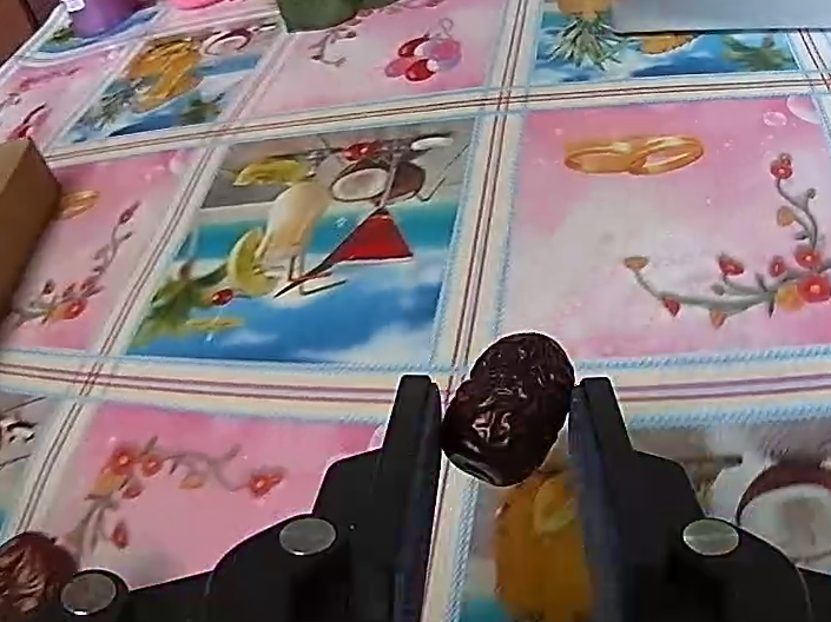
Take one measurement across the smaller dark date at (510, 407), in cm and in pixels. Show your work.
Physical size ≈ 2.8 cm
Edge pixels: (467, 473), (555, 341)
Size in the image = √((555 - 467)² + (473 - 341)²) = 159 px
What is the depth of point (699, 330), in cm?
21.2
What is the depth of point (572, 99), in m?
0.311
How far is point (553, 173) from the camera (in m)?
0.278
